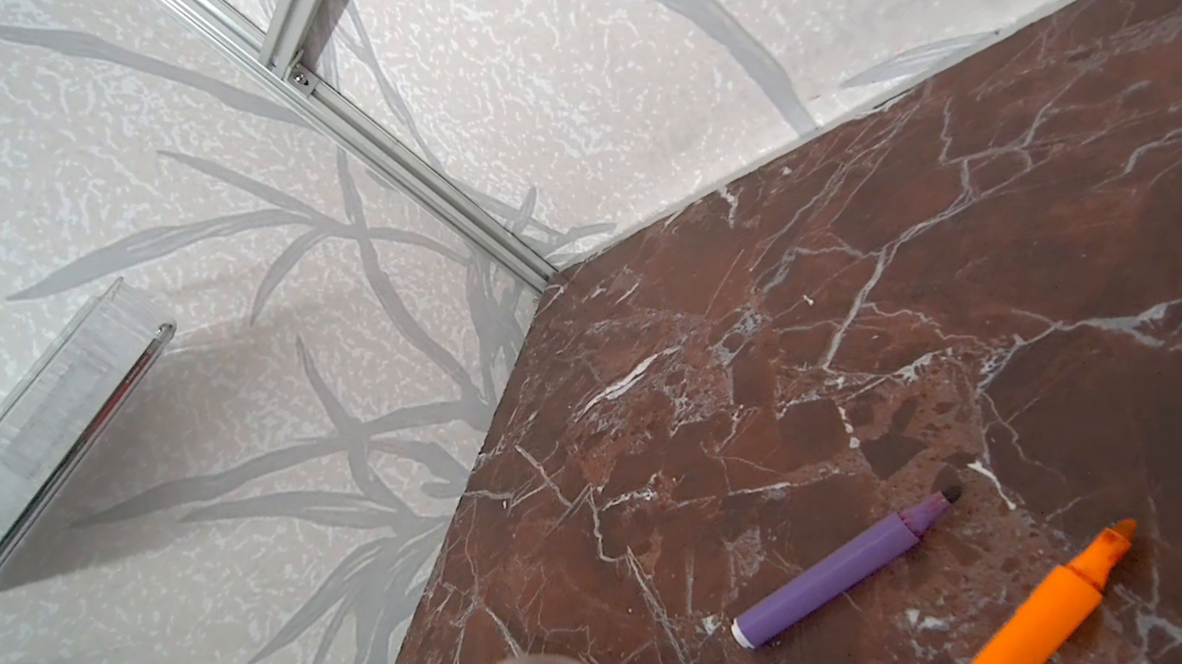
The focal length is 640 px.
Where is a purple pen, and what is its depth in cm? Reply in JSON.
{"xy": [905, 525], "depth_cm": 28.5}
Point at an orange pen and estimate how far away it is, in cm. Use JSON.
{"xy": [1070, 592], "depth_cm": 22.6}
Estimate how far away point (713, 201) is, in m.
0.586
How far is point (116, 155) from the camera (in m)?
0.636
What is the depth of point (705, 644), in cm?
35.0
